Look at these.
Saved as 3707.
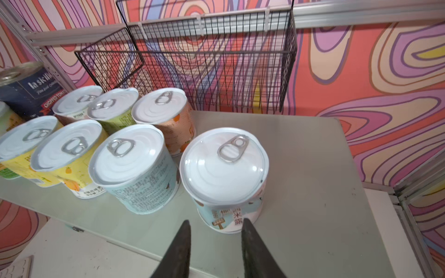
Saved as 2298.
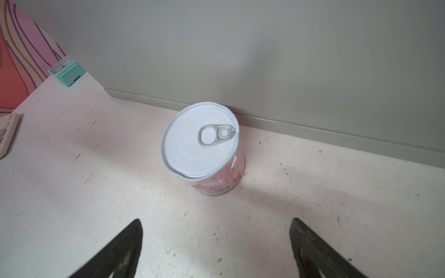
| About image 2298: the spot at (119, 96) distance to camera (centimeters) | 29.6 |
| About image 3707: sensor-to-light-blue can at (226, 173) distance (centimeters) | 12.4 |
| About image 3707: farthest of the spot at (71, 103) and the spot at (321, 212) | spot at (71, 103) |
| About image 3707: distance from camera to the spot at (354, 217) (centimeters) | 14.5 |
